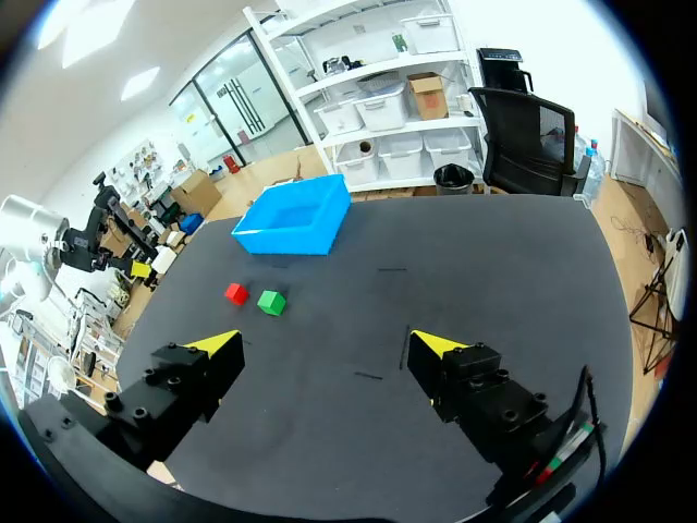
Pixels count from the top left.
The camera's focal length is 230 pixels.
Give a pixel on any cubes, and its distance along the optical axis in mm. [236, 292], 406mm
